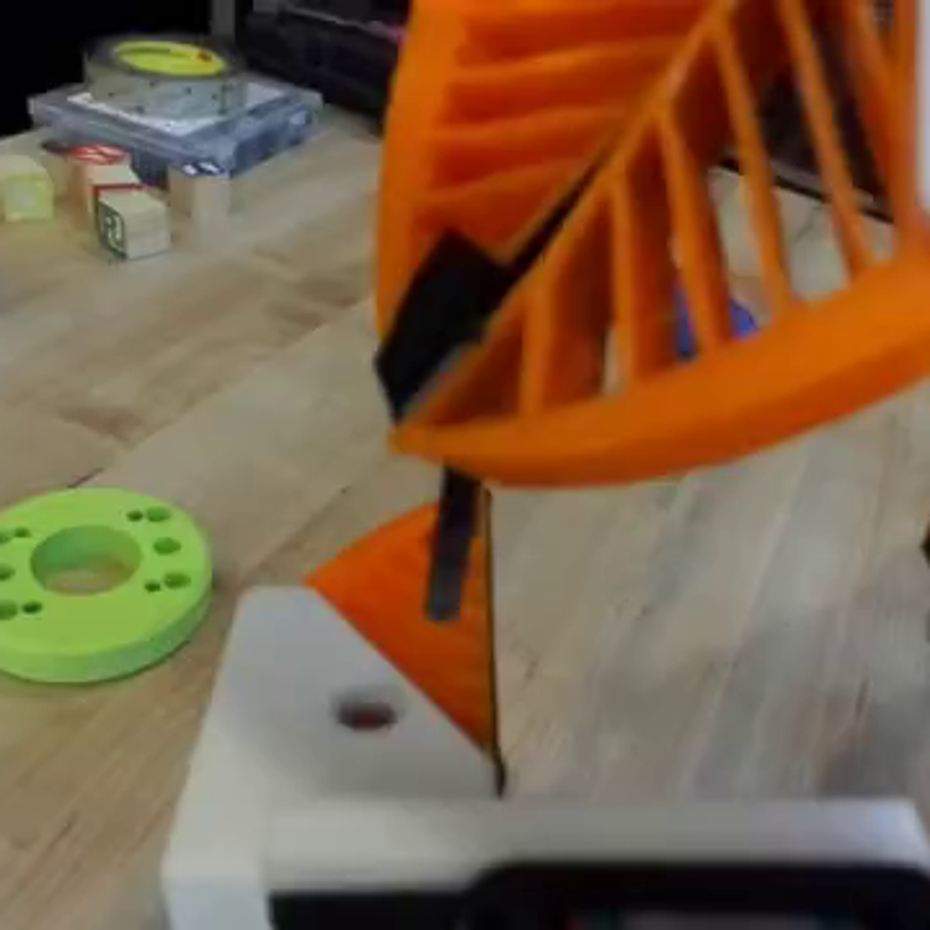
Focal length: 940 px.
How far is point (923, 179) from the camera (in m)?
0.090
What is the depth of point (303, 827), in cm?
8.8
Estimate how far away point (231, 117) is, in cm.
69.5
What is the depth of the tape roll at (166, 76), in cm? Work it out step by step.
Physical size: about 10.2 cm
Opposite edges: (89, 76), (236, 76)
Size in pixels = 236 - 89 = 147 px
Distance = focal length * physical size / size in pixels = 940 * 10.2 / 147 = 65.2 cm
